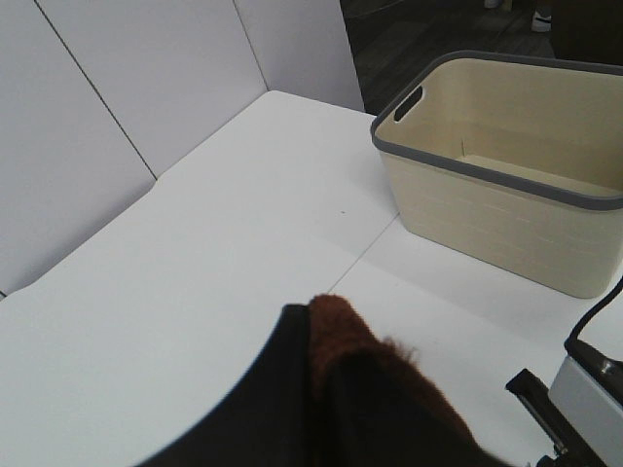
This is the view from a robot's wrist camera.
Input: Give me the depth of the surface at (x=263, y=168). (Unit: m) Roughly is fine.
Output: around 1.08 meters
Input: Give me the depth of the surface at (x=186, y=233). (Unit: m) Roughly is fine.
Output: around 1.00 meters
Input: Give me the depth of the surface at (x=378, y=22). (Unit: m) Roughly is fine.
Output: around 3.38 meters
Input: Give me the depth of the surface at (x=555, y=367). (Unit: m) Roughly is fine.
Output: around 0.61 meters
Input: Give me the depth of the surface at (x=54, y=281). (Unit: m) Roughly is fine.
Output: around 1.02 meters
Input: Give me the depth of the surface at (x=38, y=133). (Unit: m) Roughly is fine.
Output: around 0.91 meters
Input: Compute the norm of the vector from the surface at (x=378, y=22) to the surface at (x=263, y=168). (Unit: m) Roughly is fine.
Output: around 2.67 meters
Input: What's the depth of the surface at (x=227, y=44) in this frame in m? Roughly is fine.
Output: around 1.16 meters
